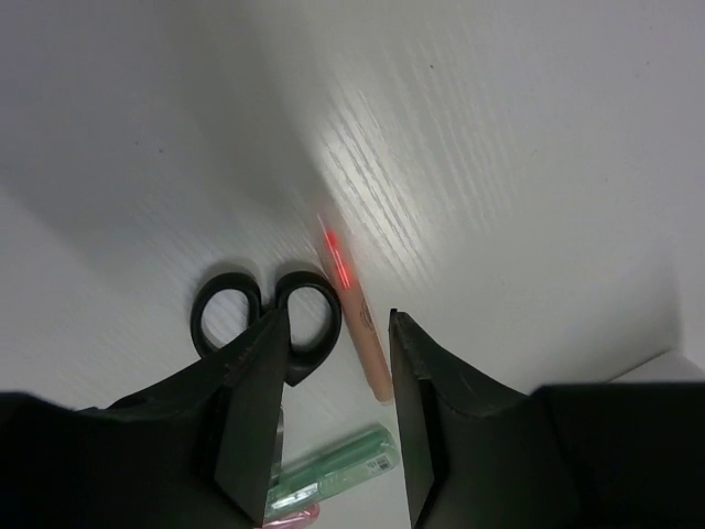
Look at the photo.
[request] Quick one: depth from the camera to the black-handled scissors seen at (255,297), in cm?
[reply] 17.8
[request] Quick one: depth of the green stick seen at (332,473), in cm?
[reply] 23.8
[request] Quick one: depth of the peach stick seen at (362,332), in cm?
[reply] 20.5
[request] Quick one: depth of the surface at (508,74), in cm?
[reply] 16.3
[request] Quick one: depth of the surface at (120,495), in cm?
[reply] 4.8
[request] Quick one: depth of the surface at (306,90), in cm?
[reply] 15.0
